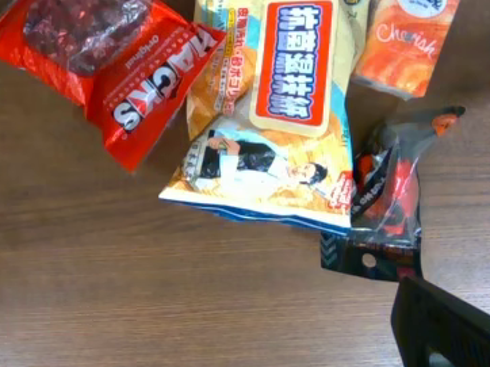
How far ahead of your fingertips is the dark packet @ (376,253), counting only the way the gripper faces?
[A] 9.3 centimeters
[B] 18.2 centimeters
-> B
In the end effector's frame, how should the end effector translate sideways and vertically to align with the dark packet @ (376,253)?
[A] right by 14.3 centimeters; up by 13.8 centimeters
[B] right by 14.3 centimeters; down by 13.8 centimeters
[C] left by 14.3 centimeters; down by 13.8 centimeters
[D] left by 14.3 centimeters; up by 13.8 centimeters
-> B
